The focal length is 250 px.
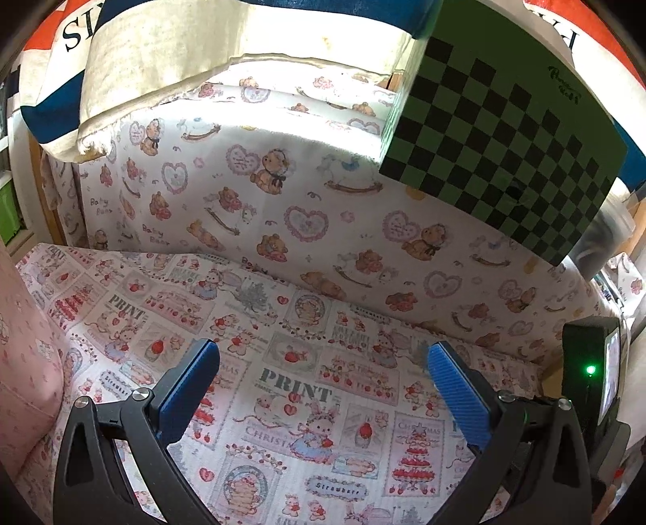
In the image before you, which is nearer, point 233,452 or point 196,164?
point 233,452

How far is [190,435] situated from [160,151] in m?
0.237

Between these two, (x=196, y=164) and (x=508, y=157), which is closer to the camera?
(x=508, y=157)

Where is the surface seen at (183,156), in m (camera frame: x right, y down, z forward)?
(-0.121, -0.099, 0.177)

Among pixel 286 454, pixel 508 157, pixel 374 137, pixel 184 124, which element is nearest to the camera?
pixel 508 157

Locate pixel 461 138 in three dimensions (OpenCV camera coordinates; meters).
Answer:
(0.079, -0.074, 0.110)

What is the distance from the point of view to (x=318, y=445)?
14.1 centimetres

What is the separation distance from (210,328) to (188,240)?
0.112 m

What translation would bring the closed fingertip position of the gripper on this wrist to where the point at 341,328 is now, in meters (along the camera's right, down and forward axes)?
(0.018, 0.019, 0.092)

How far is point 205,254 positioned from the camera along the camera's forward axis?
0.819 ft

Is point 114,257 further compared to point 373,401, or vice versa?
point 114,257

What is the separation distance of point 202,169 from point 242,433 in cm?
20.8

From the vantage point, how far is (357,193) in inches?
6.82

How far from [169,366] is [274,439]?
0.315 feet

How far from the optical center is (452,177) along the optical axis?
127mm

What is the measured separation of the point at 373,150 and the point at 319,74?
138 millimetres

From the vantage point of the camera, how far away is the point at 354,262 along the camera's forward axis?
0.213 m

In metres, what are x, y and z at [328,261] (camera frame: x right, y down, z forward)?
(0.006, -0.008, 0.218)

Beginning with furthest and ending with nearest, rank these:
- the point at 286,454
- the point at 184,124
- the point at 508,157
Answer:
the point at 184,124
the point at 286,454
the point at 508,157

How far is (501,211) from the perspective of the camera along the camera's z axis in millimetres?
130

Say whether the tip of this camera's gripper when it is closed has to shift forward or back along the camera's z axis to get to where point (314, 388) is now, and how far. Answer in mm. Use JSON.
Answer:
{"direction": "forward", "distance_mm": 43}

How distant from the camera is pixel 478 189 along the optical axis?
4.99 inches

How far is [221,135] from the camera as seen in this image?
163 millimetres

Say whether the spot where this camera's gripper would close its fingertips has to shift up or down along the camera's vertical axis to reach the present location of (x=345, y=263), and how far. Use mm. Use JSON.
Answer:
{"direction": "up", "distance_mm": 40}

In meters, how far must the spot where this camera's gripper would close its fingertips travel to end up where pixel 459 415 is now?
0.081

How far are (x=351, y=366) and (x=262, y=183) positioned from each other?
16.6 cm

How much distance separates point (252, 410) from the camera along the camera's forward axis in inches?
5.87
